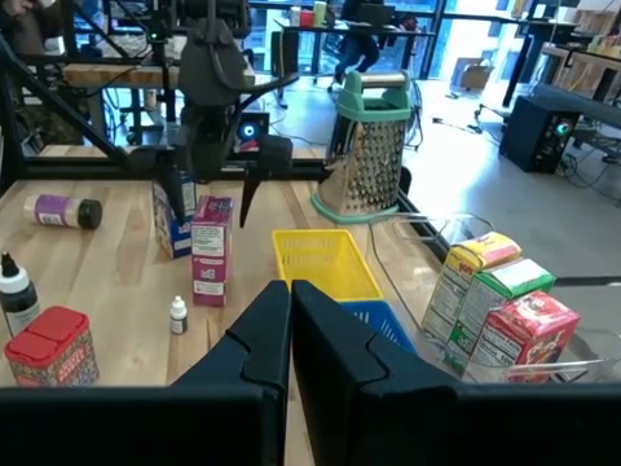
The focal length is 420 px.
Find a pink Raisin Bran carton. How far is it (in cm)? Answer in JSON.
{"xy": [212, 215], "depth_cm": 48.3}
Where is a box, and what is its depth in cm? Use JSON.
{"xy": [483, 253], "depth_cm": 38.8}
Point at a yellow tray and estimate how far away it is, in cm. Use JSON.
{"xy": [318, 254], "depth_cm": 60.4}
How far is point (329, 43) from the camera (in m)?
4.085
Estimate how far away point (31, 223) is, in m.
0.673
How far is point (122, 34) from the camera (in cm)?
188.2
